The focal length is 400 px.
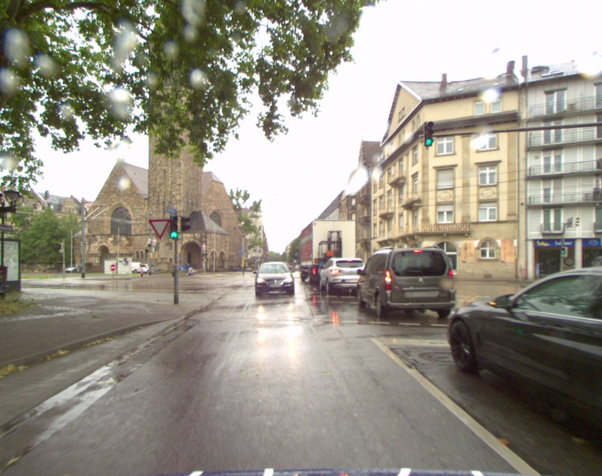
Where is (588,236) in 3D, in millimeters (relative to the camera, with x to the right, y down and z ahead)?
(25914, 56, 39082)

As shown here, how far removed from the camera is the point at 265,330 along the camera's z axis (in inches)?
378

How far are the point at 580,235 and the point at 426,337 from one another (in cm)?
3833

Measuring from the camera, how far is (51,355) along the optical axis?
20.8ft

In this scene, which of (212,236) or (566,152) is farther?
(212,236)

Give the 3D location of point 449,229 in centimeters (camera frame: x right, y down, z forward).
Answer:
(1482, -69, 4258)

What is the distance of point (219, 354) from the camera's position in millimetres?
7077

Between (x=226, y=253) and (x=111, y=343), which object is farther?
(x=226, y=253)

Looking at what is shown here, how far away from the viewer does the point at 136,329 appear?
8910mm

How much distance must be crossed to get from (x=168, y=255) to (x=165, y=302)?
186 ft

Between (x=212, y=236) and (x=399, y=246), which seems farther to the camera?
(x=212, y=236)

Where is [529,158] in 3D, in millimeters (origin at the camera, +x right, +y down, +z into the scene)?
(21580, -7409, 41068)

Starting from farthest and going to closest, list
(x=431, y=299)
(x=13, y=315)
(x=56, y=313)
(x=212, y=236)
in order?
(x=212, y=236), (x=56, y=313), (x=13, y=315), (x=431, y=299)

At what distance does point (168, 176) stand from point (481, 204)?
164 feet

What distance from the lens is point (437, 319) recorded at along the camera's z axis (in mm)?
10169

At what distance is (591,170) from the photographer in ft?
129

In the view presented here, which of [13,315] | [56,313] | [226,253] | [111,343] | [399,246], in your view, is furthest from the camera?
[226,253]

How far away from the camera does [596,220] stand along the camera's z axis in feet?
128

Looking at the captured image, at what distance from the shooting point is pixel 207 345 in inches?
307

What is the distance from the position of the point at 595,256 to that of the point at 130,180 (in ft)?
225

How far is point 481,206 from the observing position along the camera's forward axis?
42.3m

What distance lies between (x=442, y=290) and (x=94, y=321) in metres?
8.65

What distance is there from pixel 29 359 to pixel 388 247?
53.7m
